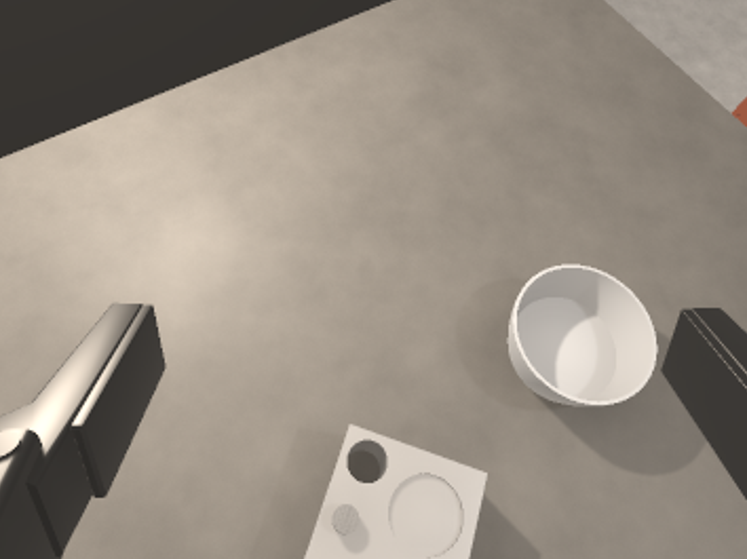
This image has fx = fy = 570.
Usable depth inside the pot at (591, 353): 4.2 cm
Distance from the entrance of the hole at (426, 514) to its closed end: 0.3 cm
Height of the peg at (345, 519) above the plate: 1.0 cm
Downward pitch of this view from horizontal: 66°
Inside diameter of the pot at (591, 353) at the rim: 10.7 cm
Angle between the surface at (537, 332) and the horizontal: 0°
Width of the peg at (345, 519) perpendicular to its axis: 1.7 cm
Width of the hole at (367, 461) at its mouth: 2.8 cm
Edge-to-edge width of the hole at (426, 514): 4.9 cm
